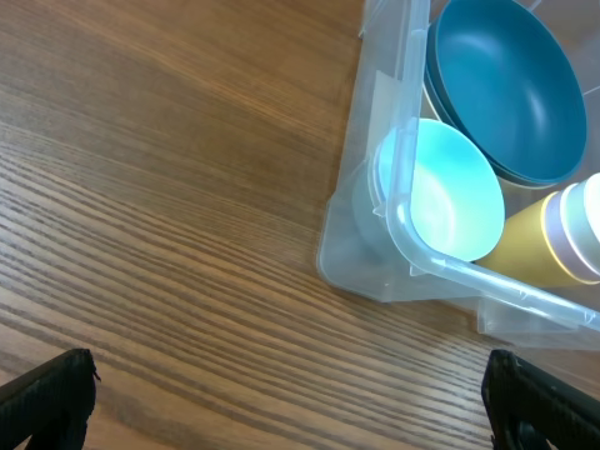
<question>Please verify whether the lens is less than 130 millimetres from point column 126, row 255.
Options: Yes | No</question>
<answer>No</answer>
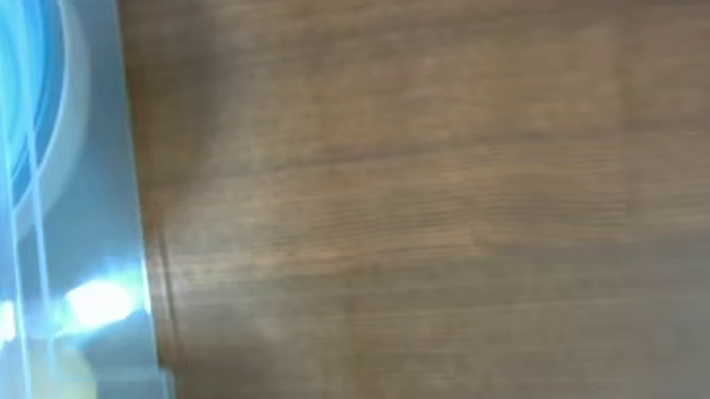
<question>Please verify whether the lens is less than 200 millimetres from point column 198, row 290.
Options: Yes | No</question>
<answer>No</answer>
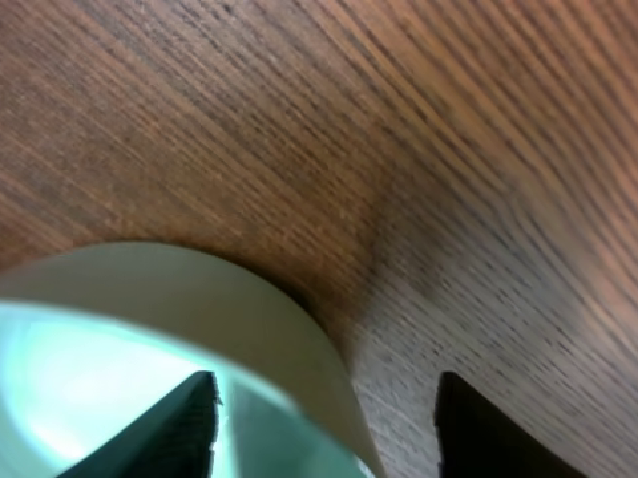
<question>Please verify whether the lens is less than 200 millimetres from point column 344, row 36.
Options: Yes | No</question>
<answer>Yes</answer>
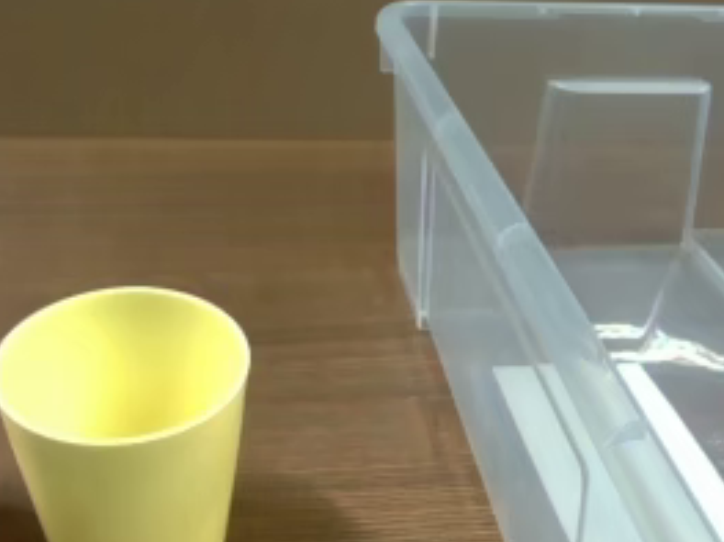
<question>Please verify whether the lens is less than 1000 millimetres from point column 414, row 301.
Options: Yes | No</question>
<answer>Yes</answer>
